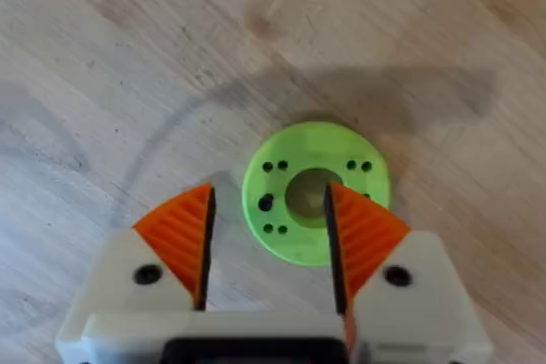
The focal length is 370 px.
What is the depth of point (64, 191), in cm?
24.1
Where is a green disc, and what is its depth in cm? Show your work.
Location: (314, 153)
Opposite edges: (259, 239), (363, 138)
Size in pixels = √((363 − 259)² + (239 − 138)²) = 145 px
Real size ≈ 8.6 cm
Distance = focal length × real size ÷ size in pixels = 370 × 8.6 ÷ 145 = 21.9 cm
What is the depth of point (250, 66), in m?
0.22
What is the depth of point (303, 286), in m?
0.25
